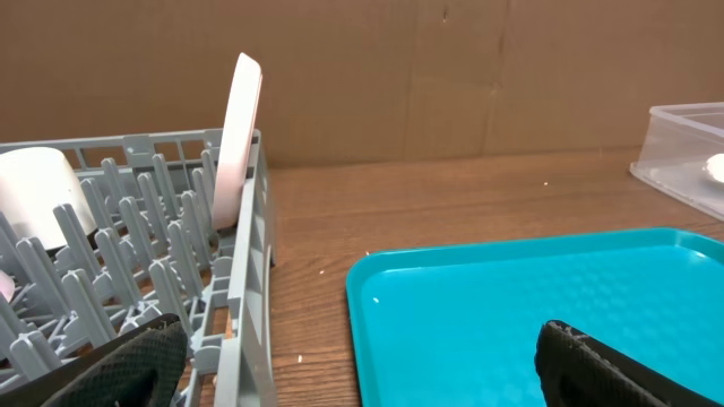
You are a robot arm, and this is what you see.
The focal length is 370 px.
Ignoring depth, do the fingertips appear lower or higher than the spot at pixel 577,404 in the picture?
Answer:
higher
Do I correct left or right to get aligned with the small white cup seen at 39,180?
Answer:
left
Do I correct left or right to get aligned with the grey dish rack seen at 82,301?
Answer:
left
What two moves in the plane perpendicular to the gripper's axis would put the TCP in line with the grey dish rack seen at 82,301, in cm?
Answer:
left: 18.3cm / down: 9.0cm
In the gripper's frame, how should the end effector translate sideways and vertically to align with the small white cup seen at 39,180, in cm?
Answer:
left: 29.9cm / down: 5.6cm
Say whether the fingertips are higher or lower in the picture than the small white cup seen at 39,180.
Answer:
lower
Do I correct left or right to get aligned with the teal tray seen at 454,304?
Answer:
right
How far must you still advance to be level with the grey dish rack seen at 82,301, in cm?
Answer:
11.5cm
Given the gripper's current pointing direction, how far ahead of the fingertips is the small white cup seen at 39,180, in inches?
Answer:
9.5in
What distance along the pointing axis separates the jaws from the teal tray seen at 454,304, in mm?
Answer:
192mm
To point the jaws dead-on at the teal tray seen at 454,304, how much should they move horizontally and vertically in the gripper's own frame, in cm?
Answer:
right: 8.4cm / down: 15.9cm
